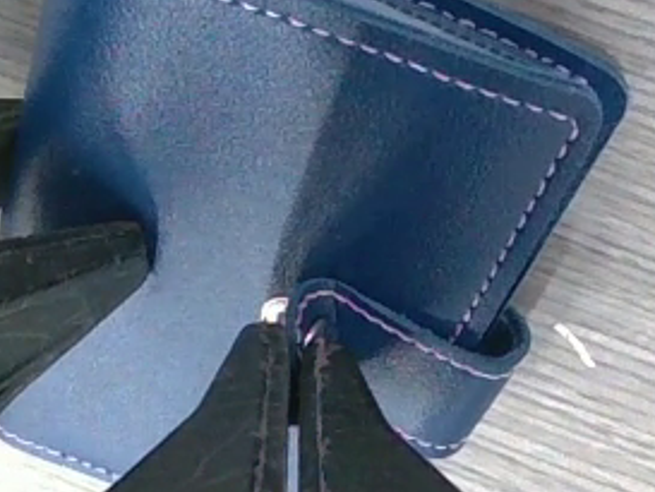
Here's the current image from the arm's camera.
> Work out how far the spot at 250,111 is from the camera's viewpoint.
136 mm.
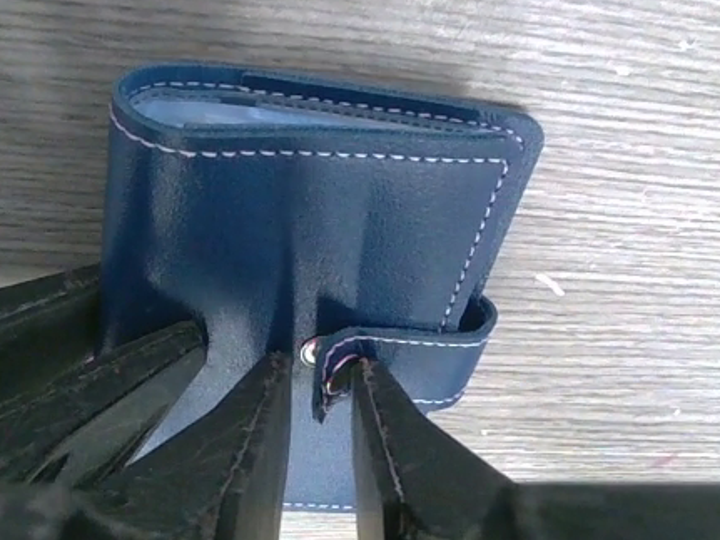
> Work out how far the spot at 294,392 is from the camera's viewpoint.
151 mm.
